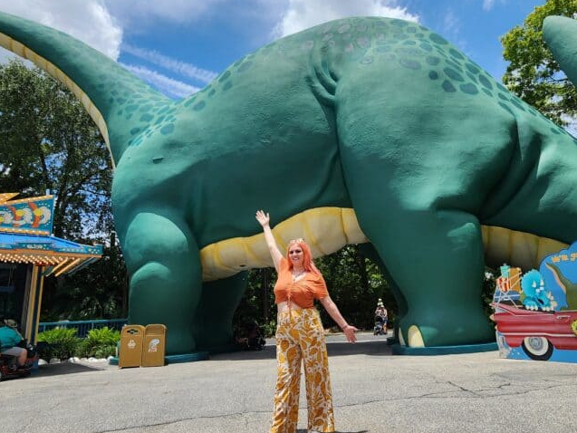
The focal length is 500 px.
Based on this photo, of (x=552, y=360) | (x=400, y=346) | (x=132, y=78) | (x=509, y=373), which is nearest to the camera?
(x=509, y=373)

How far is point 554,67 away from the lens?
15.2 meters

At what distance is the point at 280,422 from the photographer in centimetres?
257

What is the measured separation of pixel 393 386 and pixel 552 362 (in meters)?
2.19

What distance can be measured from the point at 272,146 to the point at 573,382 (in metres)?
5.33

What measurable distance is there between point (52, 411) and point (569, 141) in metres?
7.64

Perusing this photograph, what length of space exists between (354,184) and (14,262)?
5.59 m

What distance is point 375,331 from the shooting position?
18214mm

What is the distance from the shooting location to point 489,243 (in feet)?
24.9

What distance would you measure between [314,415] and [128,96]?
30.0 feet

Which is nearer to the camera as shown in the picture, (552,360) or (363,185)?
(552,360)

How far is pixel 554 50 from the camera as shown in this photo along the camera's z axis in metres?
4.82

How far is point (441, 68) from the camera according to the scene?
7487 mm

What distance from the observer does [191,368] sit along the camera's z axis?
6.81 metres

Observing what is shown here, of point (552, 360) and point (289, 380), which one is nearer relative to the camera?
point (289, 380)

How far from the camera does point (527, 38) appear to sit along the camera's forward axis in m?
16.2

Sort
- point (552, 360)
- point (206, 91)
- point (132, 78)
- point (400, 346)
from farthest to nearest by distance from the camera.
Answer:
point (132, 78)
point (206, 91)
point (400, 346)
point (552, 360)

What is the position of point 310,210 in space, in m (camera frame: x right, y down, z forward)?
(0.35, -0.09, 7.99)

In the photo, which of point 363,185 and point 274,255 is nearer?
point 274,255

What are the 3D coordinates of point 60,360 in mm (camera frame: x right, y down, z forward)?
(-4707, 2985, 10342)

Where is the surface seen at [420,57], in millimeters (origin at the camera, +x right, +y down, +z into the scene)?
(2017, -2419, 7562)

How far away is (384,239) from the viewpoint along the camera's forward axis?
6.98 m

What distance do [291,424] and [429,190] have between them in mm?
4660
